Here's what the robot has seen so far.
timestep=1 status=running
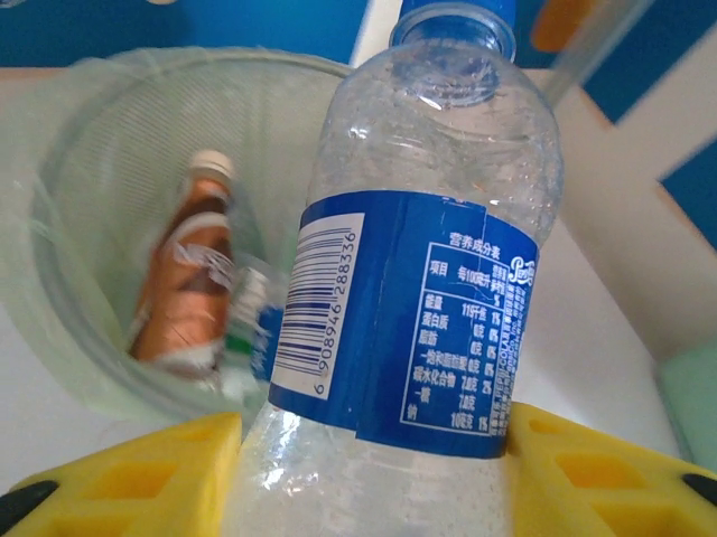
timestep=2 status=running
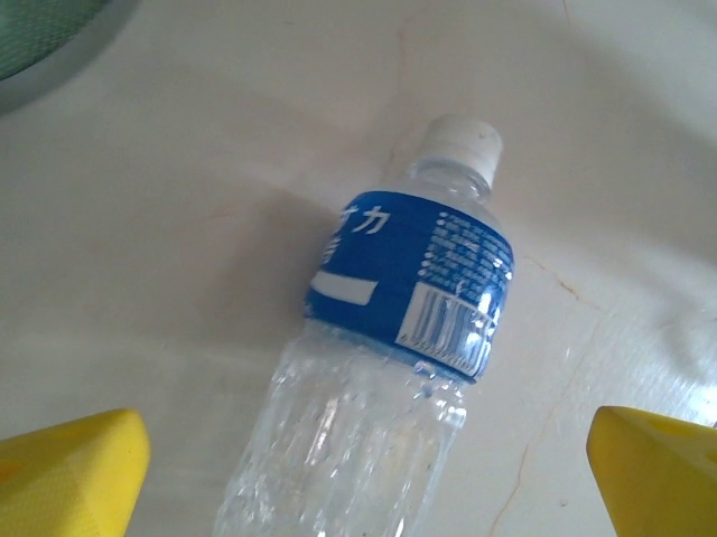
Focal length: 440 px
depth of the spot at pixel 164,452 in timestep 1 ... 0.072 m
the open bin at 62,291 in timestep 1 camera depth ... 0.188 m
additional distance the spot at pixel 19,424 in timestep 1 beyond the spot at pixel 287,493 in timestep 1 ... 0.317 m
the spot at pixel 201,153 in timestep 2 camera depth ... 0.169 m
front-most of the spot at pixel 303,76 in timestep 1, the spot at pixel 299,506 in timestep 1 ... The spot at pixel 299,506 in timestep 1
